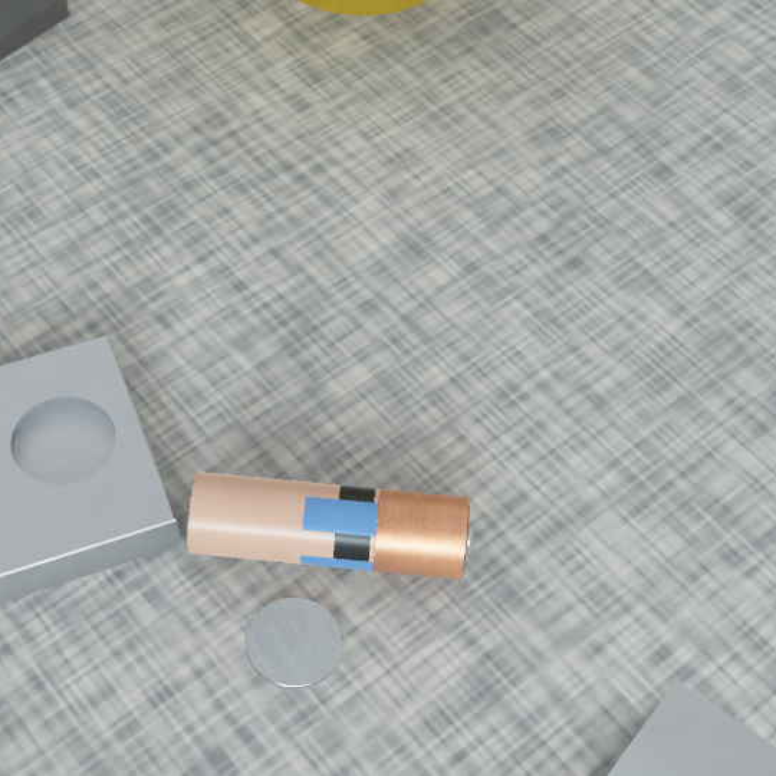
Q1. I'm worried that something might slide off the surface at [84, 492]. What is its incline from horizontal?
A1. 0°

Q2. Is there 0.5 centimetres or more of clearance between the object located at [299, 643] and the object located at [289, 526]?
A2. yes

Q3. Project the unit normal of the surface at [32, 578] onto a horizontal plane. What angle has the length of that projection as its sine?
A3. 90°

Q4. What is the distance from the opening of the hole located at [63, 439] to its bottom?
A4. 0.4 centimetres

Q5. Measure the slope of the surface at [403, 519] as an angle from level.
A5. 12°

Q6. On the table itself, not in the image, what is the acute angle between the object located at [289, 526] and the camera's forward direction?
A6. 89°

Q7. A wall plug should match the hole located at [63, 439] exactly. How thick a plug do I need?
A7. 2.8 centimetres

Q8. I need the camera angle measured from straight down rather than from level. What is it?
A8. 35°

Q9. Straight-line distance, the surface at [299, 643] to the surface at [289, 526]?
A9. 2.9 centimetres

